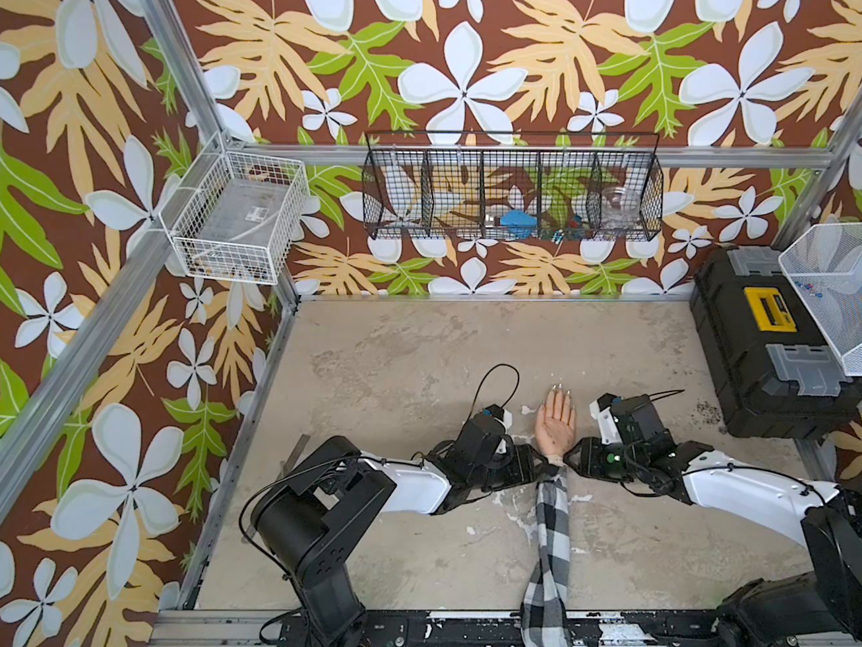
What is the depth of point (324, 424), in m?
1.006
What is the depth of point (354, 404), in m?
1.036
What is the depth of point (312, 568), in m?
0.456
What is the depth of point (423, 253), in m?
1.173
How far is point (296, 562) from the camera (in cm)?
46.3
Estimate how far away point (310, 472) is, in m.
0.489
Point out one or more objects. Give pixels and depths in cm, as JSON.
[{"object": "black base mounting rail", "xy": [352, 640], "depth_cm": 65.8}, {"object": "metal ruler tool", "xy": [287, 466], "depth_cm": 95.0}, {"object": "aluminium frame rail back", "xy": [332, 155], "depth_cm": 93.7}, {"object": "white wire basket", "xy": [235, 216], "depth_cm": 86.9}, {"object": "black yellow tool case", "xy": [774, 373], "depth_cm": 86.9}, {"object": "black wire basket with compartments", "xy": [467, 185], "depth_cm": 100.2}]
